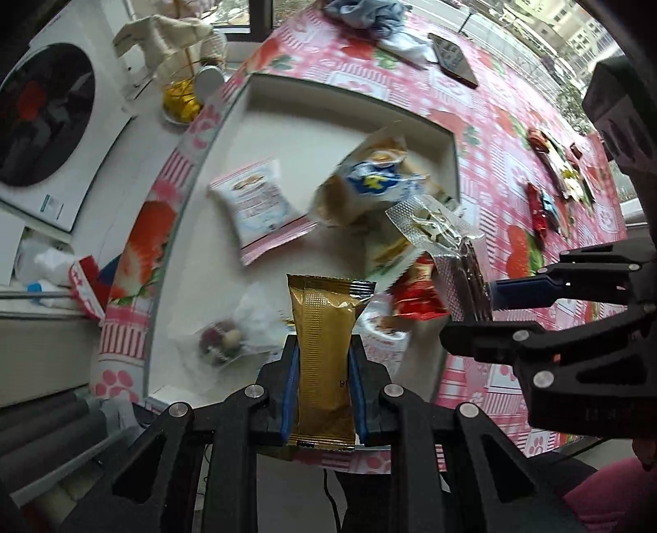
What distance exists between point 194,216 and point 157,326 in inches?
3.56

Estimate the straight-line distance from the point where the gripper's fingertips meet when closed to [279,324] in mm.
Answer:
59

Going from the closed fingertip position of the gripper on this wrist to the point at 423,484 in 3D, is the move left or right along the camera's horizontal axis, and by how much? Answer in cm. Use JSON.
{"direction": "right", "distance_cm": 2.3}

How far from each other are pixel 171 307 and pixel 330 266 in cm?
13.3

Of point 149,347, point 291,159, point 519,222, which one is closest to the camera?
point 149,347

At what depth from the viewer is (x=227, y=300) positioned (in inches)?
7.34

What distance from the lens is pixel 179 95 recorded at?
0.696 metres

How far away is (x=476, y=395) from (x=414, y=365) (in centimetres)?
9.9

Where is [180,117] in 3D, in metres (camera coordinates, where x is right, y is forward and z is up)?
(-0.591, 0.766, 0.673)

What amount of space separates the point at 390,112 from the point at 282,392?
0.259m

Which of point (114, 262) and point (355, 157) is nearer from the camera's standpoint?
point (355, 157)

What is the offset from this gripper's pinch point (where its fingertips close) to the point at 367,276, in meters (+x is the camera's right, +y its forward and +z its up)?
(0.032, 0.050, 0.037)

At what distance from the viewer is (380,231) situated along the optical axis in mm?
177

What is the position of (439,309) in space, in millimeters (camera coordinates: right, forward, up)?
(92, 184, -24)

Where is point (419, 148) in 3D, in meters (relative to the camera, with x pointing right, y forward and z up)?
(0.105, 0.237, 0.143)

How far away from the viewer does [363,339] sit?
0.587 ft

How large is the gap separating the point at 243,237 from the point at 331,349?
0.113 meters

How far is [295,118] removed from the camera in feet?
0.718

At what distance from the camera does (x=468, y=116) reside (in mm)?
268

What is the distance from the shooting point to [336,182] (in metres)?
0.169

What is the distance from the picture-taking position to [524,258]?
9.69 inches

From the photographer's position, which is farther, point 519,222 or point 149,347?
point 519,222

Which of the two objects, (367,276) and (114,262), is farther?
(114,262)

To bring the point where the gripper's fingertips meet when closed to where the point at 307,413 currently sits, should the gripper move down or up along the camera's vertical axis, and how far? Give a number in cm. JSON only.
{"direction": "down", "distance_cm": 2.3}

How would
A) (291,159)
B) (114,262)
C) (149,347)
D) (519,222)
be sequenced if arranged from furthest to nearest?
(114,262)
(519,222)
(291,159)
(149,347)

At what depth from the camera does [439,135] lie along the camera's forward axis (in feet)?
0.714

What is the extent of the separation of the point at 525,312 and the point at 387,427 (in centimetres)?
28.7
